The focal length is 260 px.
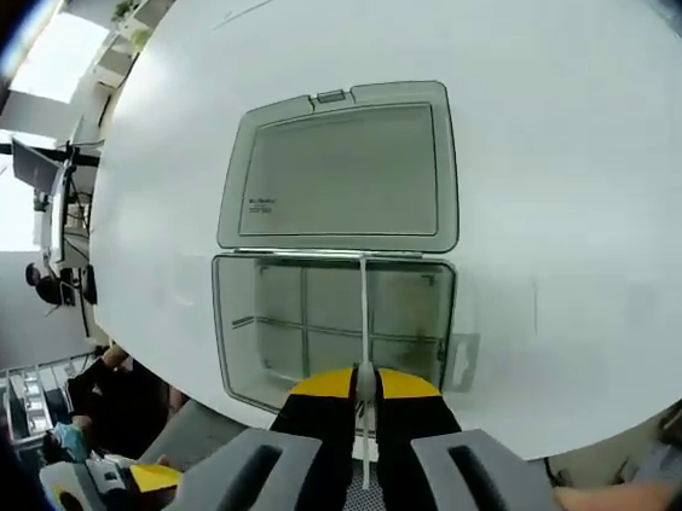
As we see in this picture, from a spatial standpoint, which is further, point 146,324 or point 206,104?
point 146,324

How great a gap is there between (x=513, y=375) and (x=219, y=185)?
1.019 ft

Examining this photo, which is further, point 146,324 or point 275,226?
point 146,324

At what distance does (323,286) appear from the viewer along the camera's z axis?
191mm

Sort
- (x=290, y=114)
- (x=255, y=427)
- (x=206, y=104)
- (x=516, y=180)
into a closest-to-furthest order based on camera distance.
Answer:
(x=516, y=180), (x=290, y=114), (x=255, y=427), (x=206, y=104)

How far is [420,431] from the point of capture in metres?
0.06

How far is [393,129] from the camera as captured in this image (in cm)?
15.4

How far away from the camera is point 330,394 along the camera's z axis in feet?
0.27

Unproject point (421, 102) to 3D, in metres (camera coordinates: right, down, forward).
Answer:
(0.052, -0.104, 0.143)

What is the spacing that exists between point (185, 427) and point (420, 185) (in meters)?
0.37

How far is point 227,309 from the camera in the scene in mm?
183

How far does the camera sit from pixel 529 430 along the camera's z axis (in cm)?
13.5

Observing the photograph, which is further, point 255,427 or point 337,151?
point 255,427

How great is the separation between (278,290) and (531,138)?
0.24 meters

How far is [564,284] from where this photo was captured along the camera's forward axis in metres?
0.13

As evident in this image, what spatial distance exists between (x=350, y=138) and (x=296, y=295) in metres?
0.12

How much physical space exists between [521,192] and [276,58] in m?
0.27

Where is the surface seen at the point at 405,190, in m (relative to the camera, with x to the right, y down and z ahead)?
(0.039, -0.040, 0.149)

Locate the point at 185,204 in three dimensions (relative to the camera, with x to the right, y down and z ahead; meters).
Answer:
(-0.179, -0.058, 0.249)

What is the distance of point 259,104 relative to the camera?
0.21 meters

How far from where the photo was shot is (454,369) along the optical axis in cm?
12.0

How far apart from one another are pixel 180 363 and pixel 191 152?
262 millimetres

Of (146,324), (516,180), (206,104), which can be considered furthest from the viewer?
(146,324)
